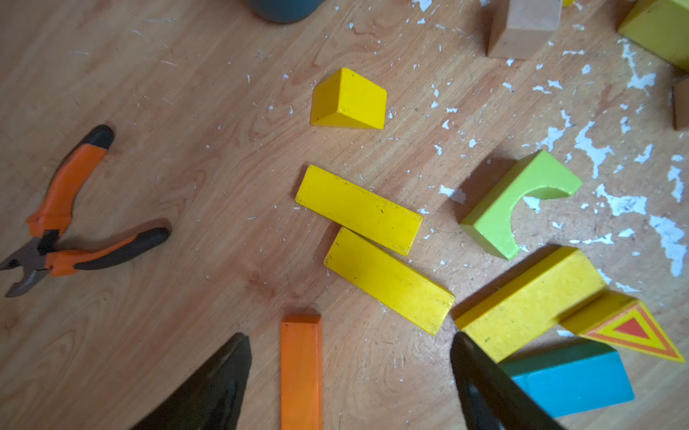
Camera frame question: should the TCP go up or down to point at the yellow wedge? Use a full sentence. Going by the hand-eye camera, the hand must shift toward the yellow wedge up.
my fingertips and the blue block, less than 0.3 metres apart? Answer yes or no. Yes.
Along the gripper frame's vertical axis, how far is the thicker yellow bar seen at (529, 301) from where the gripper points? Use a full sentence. The up/down offset of the thicker yellow bar seen at (529, 301) from the tool axis, in gripper coordinates, is 0.032 metres down.
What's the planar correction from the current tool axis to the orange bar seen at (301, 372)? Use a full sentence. The end effector points straight at the orange bar seen at (301, 372) after shifting 0.034 metres to the left and 0.091 metres down.
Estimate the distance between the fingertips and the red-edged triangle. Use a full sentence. The gap between the jaw tips and the red-edged triangle is about 0.164 metres.
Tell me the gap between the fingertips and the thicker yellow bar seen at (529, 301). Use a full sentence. The thicker yellow bar seen at (529, 301) sits 0.132 metres from the gripper's fingertips.
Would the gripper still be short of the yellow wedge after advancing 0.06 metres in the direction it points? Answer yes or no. Yes.
